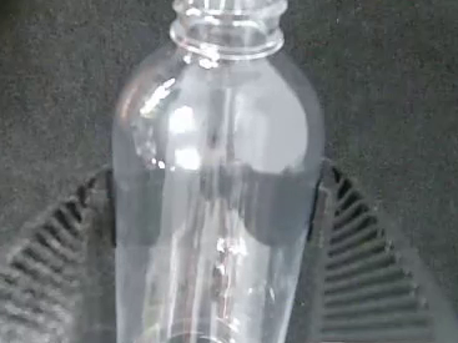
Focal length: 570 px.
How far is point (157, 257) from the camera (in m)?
0.121
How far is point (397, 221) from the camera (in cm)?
21.4
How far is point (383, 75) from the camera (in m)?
0.217
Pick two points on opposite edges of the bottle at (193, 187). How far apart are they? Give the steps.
Actual size ≈ 4.4 cm
Opposite edges: (115, 187), (316, 187)
Size in the image = 316 − 115 = 201 px
